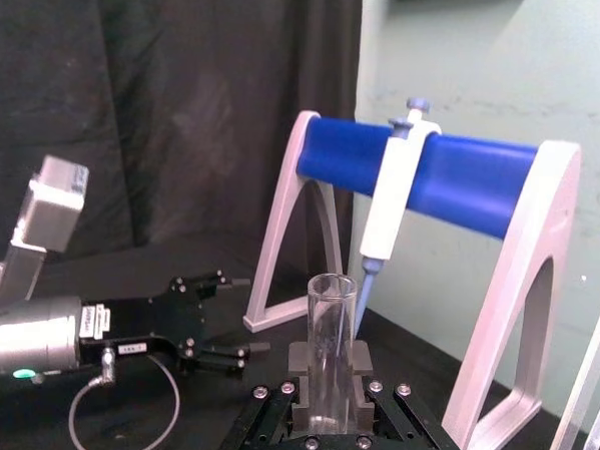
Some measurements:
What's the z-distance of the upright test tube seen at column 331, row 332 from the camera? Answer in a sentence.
Judging by eye, the upright test tube seen at column 331, row 332 is 14.0 cm from the camera.
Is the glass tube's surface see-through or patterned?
See-through, with no pattern
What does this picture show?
A gripper holds a clear glass tube in front of a stand with a pipette hanging on it, with another robotic gripper off to the left.
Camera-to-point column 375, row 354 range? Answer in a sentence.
The camera is separated from point column 375, row 354 by 48.6 cm.
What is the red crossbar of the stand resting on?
The crossbar is blue, not red, and it rests between two pale, A-shaped legs.
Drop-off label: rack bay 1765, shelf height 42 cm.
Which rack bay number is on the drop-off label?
The label gives rack bay 1765.
